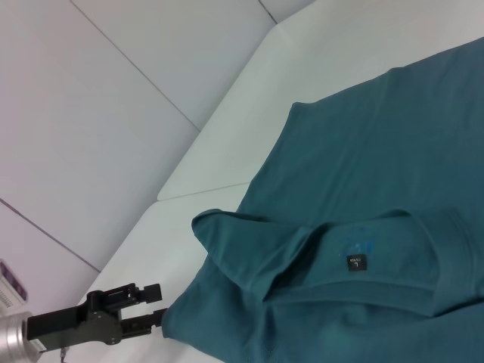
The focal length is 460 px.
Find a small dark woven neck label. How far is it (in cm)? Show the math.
Position in the image: (355, 262)
Edge pixels: (347, 262), (367, 262)
Size in the image = 367 − 347 = 20 px
Actual size ≈ 1.9 cm
Depth = focal length × actual size / size in the image = 460 × 1.9 / 20 = 43.7 cm
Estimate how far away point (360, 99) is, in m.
0.615
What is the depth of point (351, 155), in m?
0.541
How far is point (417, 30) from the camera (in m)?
0.639
